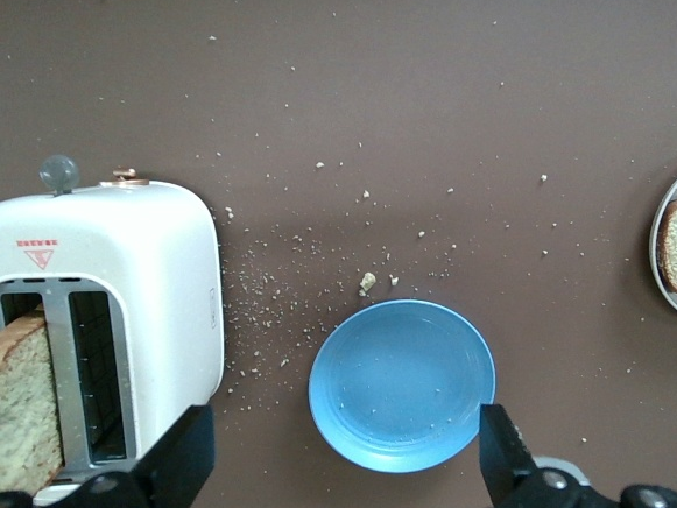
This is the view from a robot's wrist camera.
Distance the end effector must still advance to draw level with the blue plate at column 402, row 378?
Along where the gripper points, the separation between its tips and the blue plate at column 402, row 378 is 31.9cm.
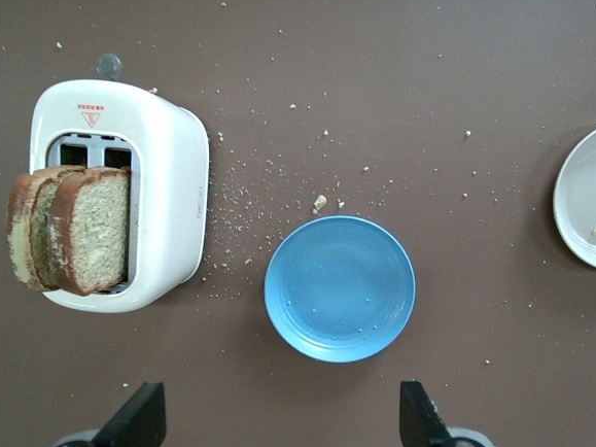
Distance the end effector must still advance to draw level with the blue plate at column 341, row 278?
Along where the gripper points, the separation between its tips and the blue plate at column 341, row 278 is 37.4cm.
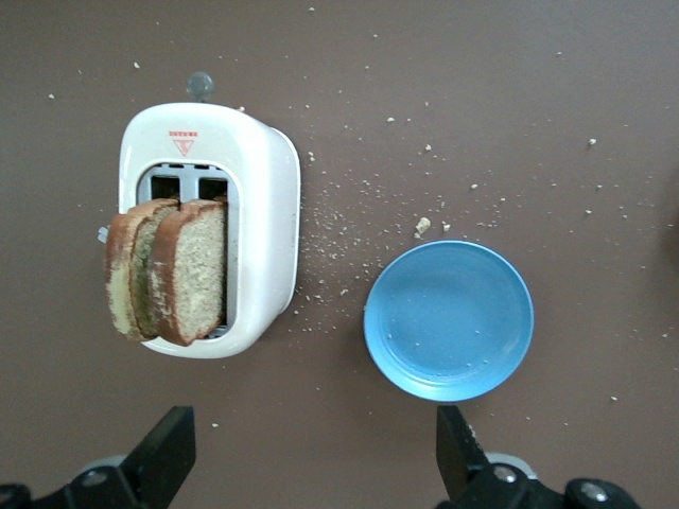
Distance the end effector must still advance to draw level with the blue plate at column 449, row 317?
Along where the gripper points, the separation between its tips and the blue plate at column 449, row 317 is 33.6cm.
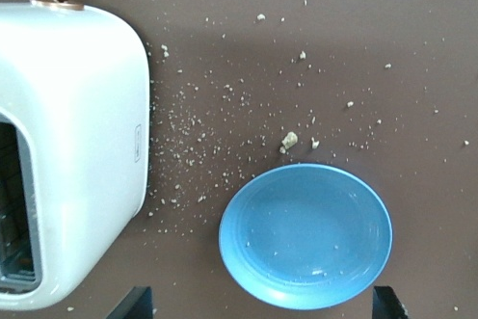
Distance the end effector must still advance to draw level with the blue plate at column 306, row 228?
Along where the gripper points, the separation between its tips and the blue plate at column 306, row 228 is 27.5cm.
